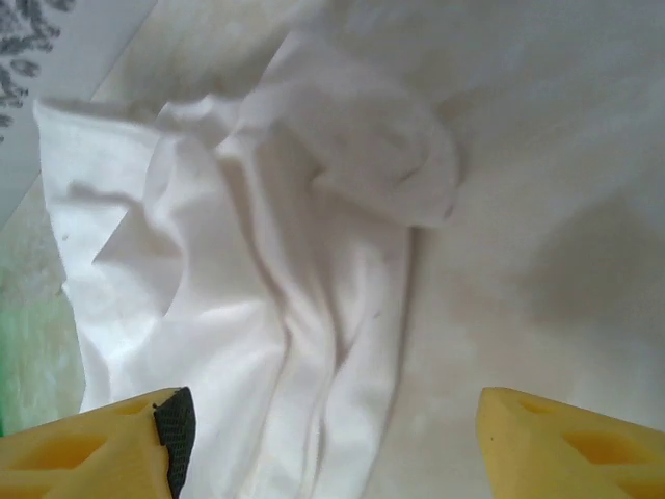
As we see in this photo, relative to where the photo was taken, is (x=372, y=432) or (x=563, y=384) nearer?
(x=563, y=384)

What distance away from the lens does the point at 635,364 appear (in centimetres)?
9.8

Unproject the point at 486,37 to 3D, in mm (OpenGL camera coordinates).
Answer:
(46, 64, -120)

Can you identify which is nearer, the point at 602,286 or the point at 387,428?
the point at 602,286

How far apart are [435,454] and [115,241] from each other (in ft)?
0.445

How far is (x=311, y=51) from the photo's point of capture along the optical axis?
145 millimetres

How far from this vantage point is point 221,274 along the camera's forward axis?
136mm

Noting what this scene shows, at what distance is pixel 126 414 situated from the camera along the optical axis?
0.078 meters

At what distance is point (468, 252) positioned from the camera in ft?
0.405

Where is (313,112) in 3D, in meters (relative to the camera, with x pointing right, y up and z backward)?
(-0.007, 0.048, -0.140)

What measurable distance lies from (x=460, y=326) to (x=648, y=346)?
0.151 feet

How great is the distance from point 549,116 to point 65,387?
1.192ft

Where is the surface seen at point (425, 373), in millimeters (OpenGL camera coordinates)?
(30, -39, -131)

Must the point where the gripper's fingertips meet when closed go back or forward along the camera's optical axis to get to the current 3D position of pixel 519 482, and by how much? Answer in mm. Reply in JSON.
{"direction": "back", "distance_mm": 19}

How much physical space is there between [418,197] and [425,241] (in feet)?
0.048

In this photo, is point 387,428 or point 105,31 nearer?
point 387,428

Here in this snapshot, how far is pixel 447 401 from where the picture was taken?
0.127 meters

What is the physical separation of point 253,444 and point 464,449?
0.279 feet

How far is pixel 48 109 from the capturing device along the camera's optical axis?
18.9cm

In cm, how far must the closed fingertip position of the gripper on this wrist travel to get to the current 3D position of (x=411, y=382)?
4.9

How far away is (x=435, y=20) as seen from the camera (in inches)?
5.12

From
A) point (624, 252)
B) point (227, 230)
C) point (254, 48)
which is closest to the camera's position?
point (624, 252)

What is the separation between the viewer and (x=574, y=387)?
10.6 cm

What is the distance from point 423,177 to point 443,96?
0.026 m

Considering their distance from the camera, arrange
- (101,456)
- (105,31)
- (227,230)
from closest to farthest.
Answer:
(101,456) → (227,230) → (105,31)

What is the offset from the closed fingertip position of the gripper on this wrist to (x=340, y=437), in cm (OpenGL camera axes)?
(0.2, -3.2, -5.6)

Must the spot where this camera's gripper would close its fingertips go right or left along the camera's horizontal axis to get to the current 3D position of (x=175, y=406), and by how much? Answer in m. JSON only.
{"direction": "left", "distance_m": 0.033}
